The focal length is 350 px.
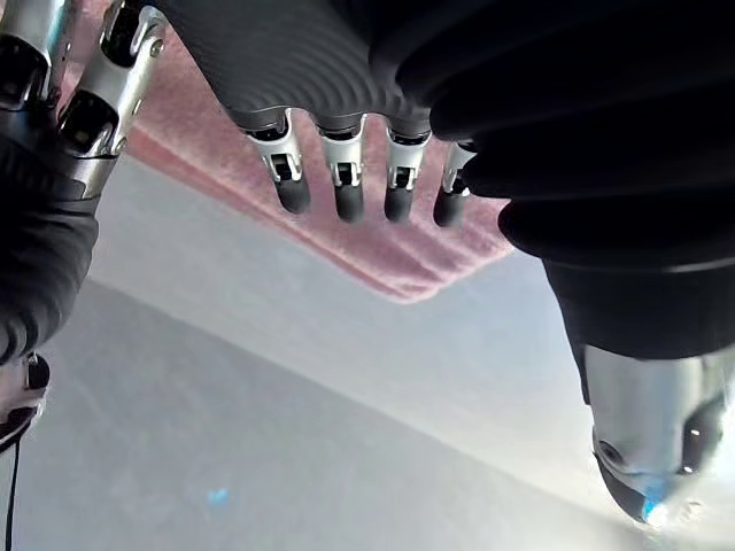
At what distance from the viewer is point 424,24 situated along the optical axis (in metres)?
0.061

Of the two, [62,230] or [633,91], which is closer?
[633,91]

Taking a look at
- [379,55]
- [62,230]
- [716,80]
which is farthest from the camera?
[62,230]

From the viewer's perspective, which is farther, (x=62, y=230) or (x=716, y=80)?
(x=62, y=230)

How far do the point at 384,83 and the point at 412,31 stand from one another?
0.021m

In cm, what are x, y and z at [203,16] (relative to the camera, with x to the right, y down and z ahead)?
(-3.7, -5.7, 7.3)

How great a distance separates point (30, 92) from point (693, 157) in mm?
169

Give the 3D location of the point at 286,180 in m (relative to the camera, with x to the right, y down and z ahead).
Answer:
(-0.045, -0.053, 0.173)

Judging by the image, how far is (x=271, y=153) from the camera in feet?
0.505

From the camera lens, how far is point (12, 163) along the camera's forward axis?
0.110 metres

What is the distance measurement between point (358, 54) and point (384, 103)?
18 mm

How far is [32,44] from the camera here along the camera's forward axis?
0.102 meters

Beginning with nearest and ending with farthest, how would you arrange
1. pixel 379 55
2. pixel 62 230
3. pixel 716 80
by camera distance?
pixel 716 80, pixel 379 55, pixel 62 230

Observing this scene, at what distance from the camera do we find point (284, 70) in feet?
0.274

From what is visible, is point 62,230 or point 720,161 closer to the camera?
point 720,161

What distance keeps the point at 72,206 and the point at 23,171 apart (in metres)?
0.017

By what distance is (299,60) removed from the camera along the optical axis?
0.080 metres

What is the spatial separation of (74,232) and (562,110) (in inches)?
6.32

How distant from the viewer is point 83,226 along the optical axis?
131mm

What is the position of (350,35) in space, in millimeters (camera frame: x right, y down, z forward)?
(-5, -51, 71)

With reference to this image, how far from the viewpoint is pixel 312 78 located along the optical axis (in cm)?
8.4

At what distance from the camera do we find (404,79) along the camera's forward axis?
72 mm

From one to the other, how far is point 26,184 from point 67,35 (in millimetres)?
49
